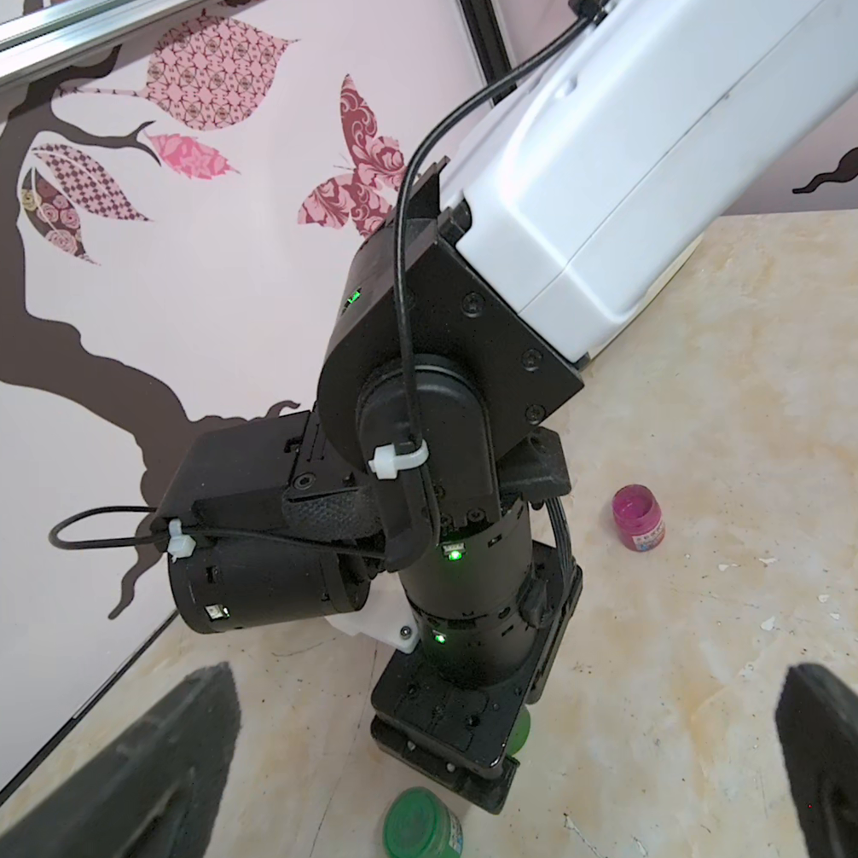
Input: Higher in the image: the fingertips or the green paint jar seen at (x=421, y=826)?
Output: the fingertips
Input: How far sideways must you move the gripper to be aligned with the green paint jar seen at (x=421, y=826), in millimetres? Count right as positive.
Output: -41
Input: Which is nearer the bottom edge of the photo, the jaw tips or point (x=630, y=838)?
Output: point (x=630, y=838)
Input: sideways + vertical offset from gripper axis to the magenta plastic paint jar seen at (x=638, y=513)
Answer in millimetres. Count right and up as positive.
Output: 100, -179
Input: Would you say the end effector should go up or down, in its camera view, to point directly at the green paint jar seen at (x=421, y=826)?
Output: down
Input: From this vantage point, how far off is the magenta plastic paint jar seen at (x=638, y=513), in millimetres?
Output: 410
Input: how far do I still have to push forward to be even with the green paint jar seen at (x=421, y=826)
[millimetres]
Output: 104
